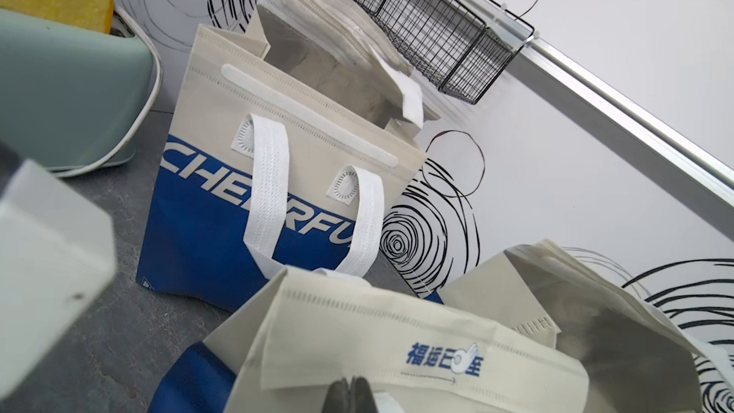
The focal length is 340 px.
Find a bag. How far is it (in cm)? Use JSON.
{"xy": [282, 174], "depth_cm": 23.3}
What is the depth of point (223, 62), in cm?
23.0
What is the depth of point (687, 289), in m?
0.45
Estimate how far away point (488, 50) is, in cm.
52.8
